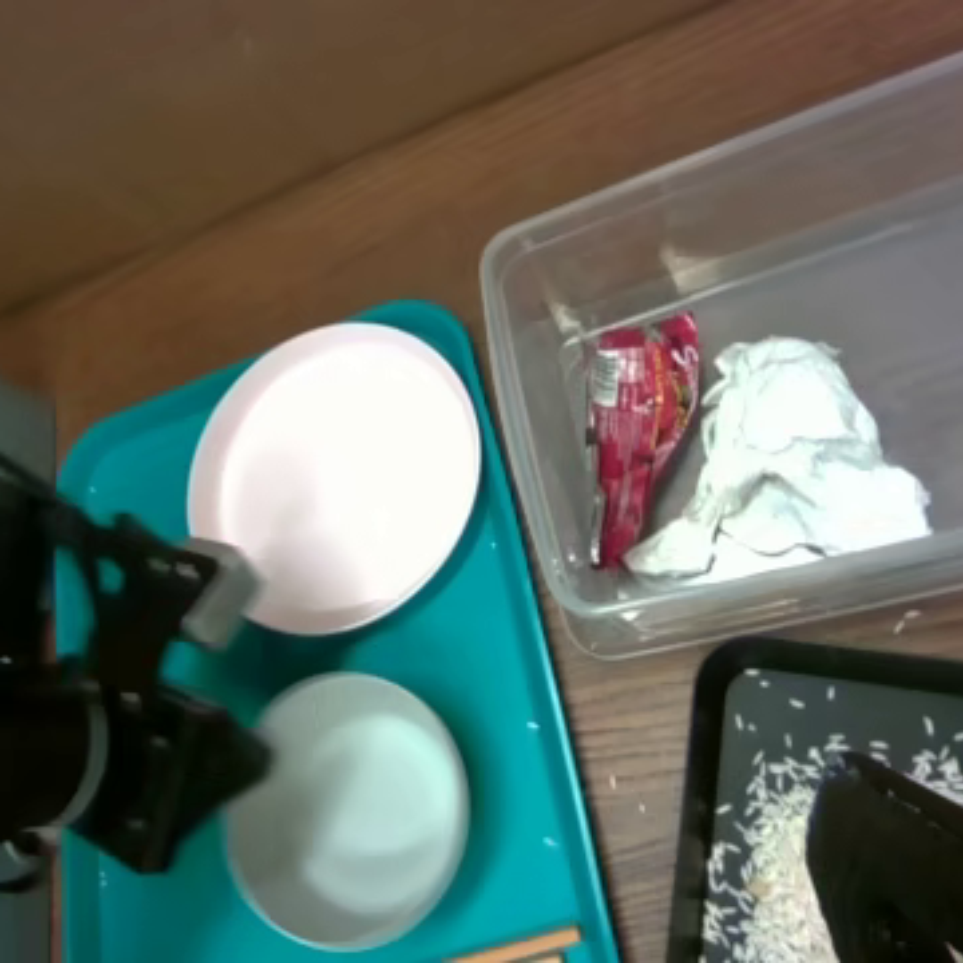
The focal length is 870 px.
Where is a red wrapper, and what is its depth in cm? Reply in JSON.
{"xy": [646, 362], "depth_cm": 44.3}
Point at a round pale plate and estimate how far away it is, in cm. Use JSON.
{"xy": [335, 469], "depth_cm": 51.6}
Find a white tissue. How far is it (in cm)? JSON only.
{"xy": [801, 498], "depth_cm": 38.6}
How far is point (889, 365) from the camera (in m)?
0.408
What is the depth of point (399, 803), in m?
0.436
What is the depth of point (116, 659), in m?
0.353
